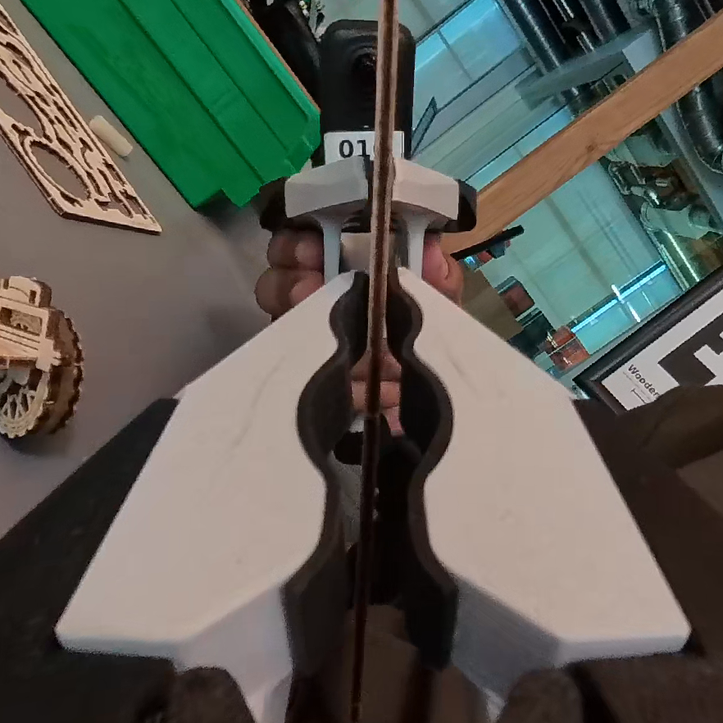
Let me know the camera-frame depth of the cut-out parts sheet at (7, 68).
The cut-out parts sheet at (7, 68) sits about 32.4cm away.
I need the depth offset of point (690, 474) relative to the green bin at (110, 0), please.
-8.1cm.
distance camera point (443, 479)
Close to 8.2cm.
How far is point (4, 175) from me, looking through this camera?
Depth: 26.6cm.
